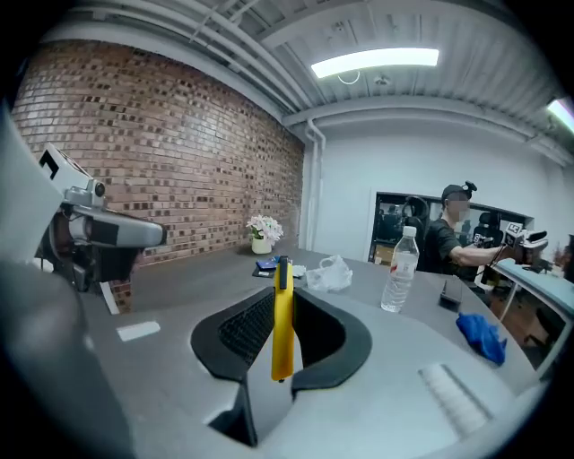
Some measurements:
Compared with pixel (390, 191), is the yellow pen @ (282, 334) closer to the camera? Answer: yes
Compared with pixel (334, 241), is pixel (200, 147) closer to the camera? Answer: yes
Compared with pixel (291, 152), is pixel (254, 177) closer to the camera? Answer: yes
